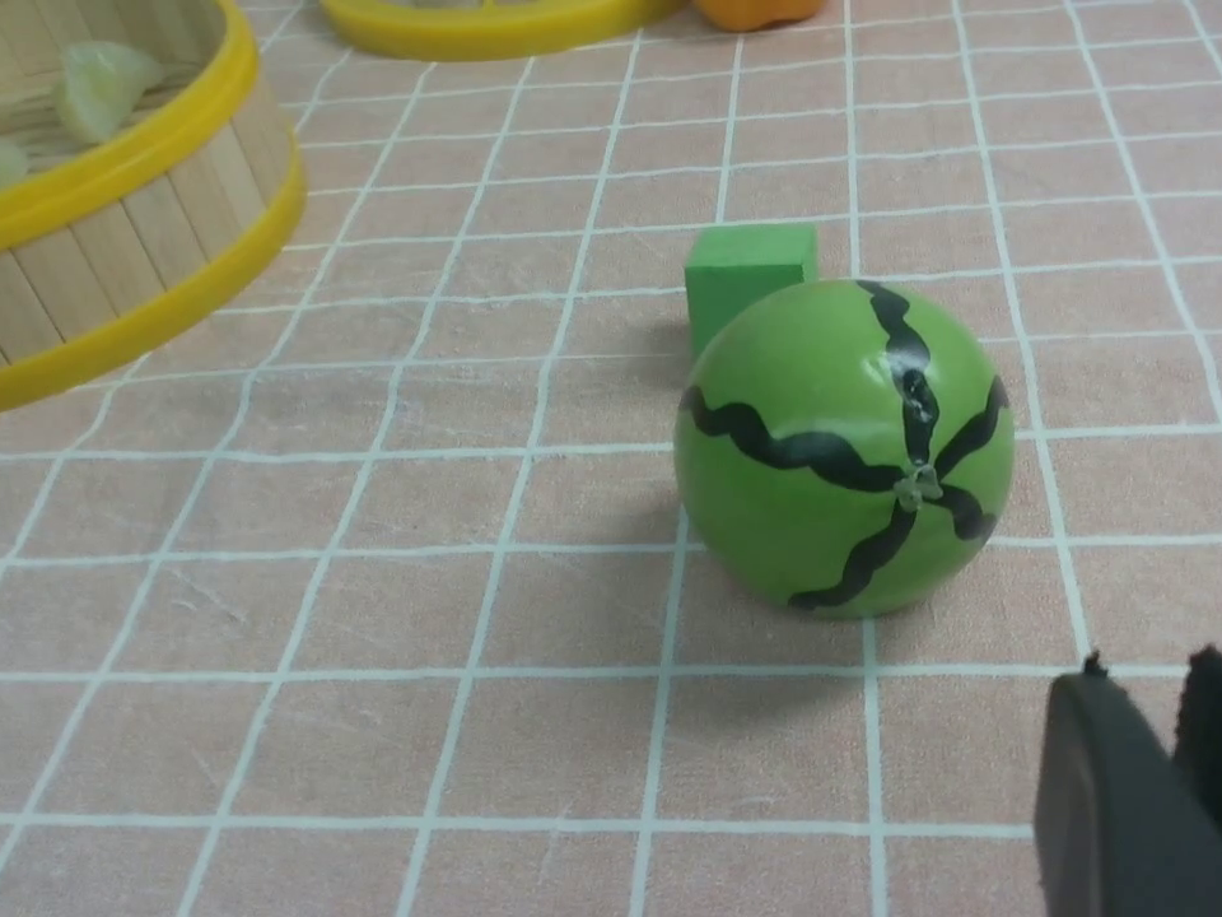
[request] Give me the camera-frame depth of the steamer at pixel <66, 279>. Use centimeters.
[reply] 37.5 cm
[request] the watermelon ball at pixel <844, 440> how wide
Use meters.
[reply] 0.073 m
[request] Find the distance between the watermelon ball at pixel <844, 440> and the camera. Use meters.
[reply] 0.232 m
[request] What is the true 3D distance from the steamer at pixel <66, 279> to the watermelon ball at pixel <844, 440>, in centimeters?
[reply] 27.9 cm
